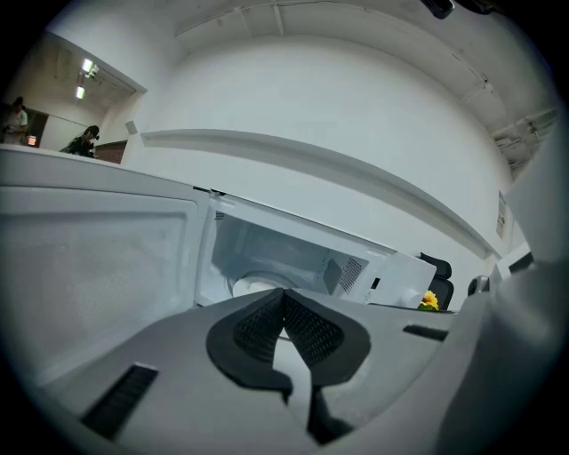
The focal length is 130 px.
**Estimate how far from the lens the point at (x=214, y=203) is. Answer in a sentence.**
It's roughly 21.1cm from the lens.

**What is the distance between the point at (x=356, y=204) and the point at (x=214, y=203), measured point to point? Tell me briefly.**
Straight line: 94.9cm.

**How far away does the point at (x=200, y=251) sit from the point where this was shot? Answer in a sentence.**
It's 21.5cm away.

**Work out which of the point at (x=344, y=233) and the point at (x=356, y=204) is closer to the camera. Tell me briefly.**
the point at (x=344, y=233)

